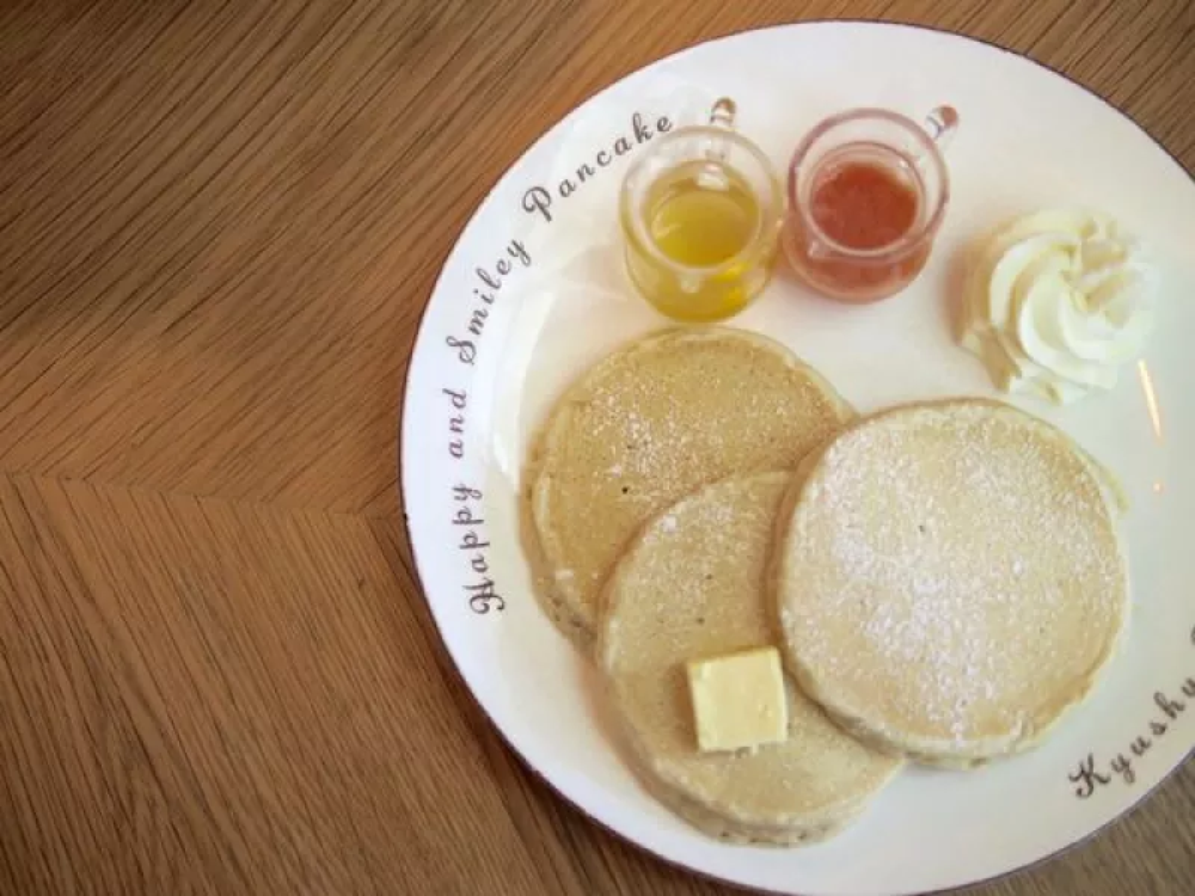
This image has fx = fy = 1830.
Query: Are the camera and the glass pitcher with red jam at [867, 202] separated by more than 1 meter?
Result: Nope.
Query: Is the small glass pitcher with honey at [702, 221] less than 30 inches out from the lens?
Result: Yep.
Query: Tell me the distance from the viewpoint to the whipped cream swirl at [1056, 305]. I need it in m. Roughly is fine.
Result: 0.53 meters.
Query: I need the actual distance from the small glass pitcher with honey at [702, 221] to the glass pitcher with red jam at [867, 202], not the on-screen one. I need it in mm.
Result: 49 millimeters.
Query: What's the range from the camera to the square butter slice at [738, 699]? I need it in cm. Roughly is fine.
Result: 50 centimeters.
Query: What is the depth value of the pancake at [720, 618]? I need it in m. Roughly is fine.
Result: 0.52 meters.
